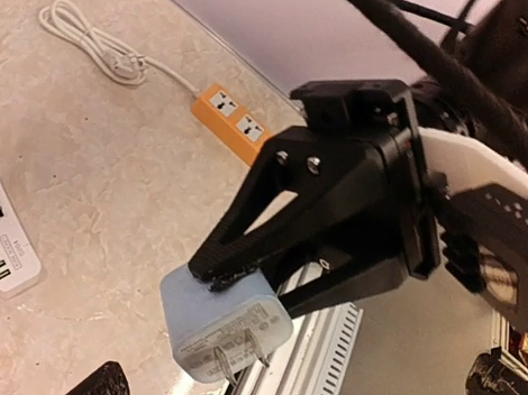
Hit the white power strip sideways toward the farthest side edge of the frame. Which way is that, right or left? right
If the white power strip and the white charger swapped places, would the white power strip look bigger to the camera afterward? yes
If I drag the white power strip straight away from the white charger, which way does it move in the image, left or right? left
